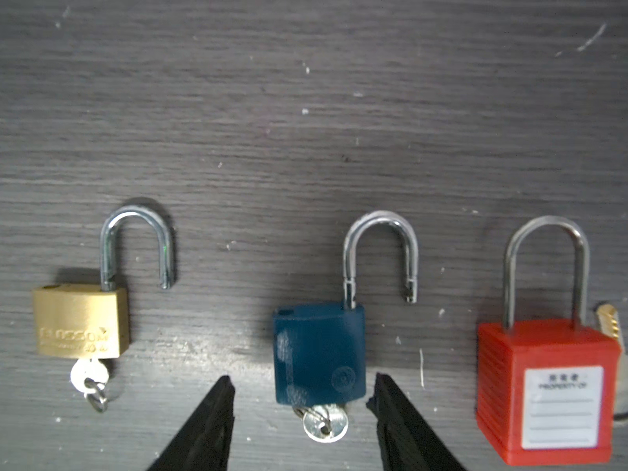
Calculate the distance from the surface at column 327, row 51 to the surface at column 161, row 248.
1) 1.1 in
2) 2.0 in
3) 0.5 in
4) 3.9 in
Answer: 4
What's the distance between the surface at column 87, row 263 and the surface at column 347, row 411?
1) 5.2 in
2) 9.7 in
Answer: 1
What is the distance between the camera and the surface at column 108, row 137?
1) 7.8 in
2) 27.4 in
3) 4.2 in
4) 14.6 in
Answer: 3
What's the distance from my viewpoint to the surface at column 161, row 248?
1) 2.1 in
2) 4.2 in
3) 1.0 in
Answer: 2
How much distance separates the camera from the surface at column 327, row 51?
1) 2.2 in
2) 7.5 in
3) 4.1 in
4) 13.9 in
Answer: 3
